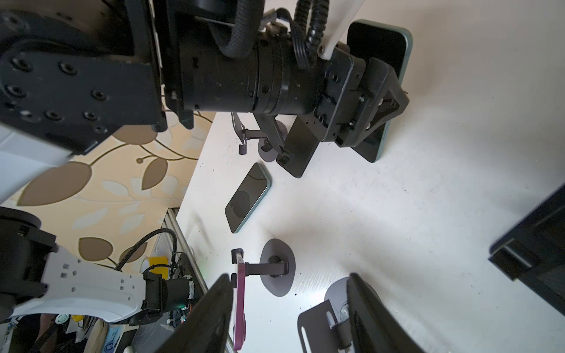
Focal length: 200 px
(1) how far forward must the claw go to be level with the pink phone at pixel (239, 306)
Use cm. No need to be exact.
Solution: About 5 centimeters along the axis.
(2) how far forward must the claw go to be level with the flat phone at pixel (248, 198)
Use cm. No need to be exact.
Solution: About 29 centimeters along the axis.
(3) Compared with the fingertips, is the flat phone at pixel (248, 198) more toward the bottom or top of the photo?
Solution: The flat phone at pixel (248, 198) is nearer the top of the photo than the fingertips.
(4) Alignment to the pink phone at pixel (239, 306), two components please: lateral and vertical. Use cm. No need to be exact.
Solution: You'd go 5 centimeters to the left and 10 centimeters down.
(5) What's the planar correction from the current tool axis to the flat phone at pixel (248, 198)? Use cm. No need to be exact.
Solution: Aligning the claw with the flat phone at pixel (248, 198) in the gripper's own frame takes 8 centimeters to the left and 15 centimeters down.
